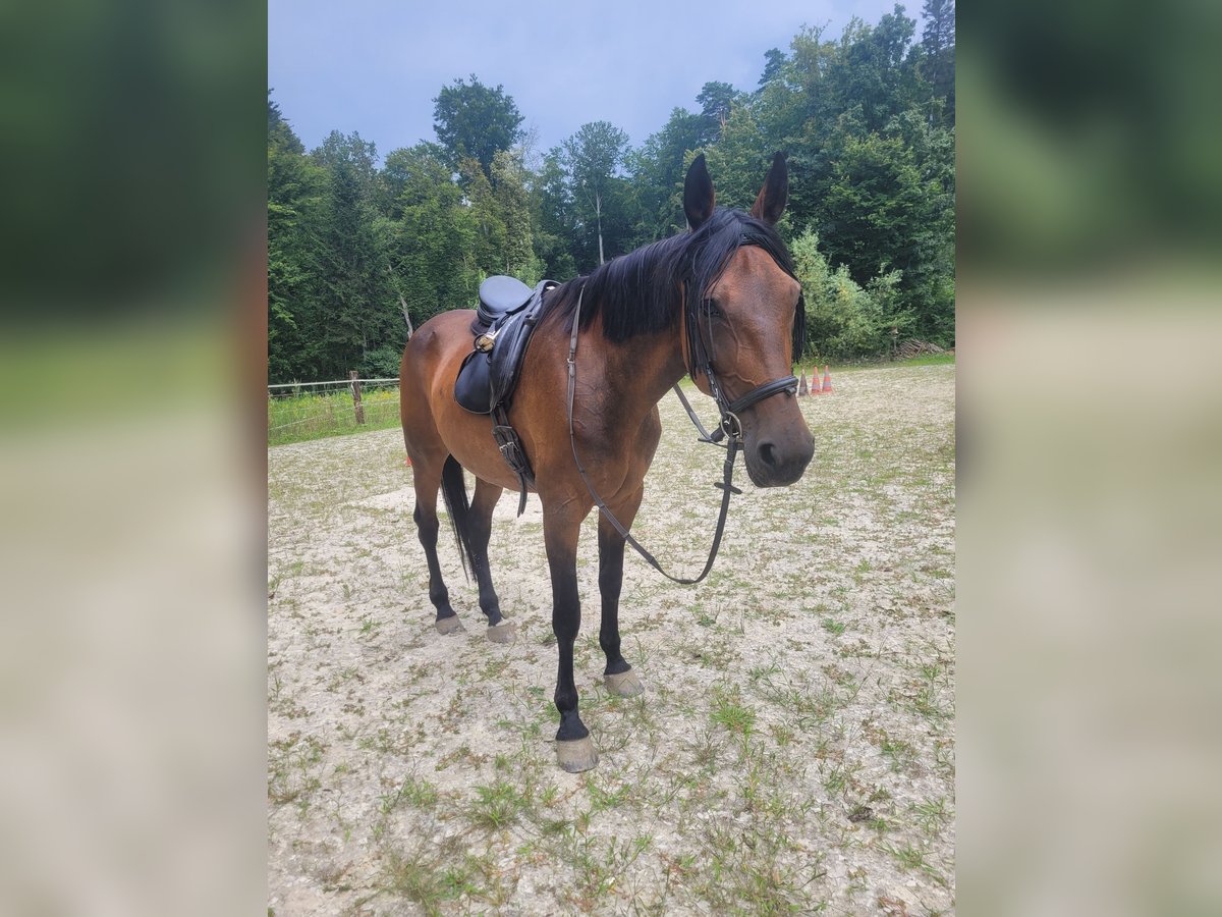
Query: dist the horse seen at <615, 408> to the bridle seen at <722, 430>, in centimetres? Round it. Write numbers in words.
Result: Thirty-seven centimetres.
Query: Find the distance between the bridle seen at <722, 430> and the camera. [centimetres] Round it. Write numbers in words.
Result: One hundred eighty centimetres.
